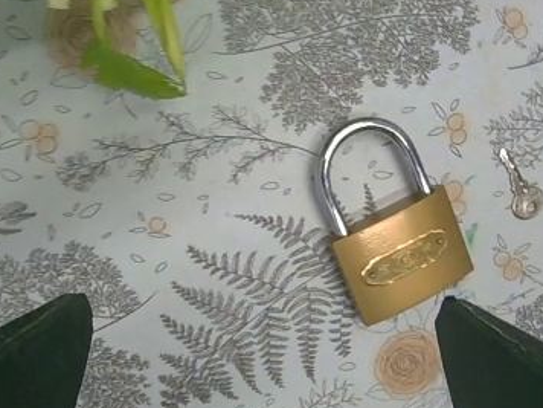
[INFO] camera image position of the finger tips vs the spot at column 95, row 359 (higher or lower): higher
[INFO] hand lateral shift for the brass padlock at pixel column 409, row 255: 0.072 m to the right
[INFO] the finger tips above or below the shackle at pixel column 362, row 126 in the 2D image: below
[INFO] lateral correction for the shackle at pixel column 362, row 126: right
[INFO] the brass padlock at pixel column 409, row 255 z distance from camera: 0.305 m
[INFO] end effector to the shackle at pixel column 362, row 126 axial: 0.153 m
